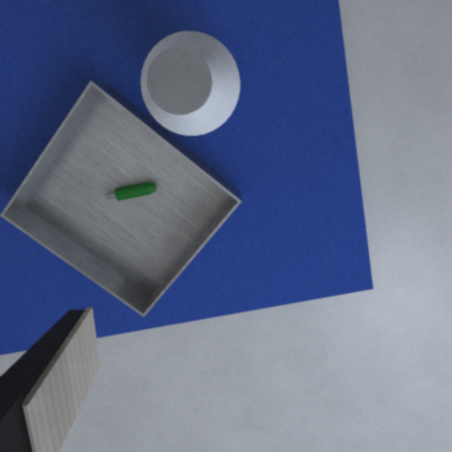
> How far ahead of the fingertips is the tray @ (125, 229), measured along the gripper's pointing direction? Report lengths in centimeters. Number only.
28.6
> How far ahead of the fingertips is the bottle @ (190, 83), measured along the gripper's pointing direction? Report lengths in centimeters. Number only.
11.6
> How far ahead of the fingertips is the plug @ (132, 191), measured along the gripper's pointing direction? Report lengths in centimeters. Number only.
27.5
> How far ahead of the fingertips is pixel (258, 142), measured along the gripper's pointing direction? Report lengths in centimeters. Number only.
29.1
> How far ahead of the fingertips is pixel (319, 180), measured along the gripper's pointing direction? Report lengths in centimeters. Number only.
29.1
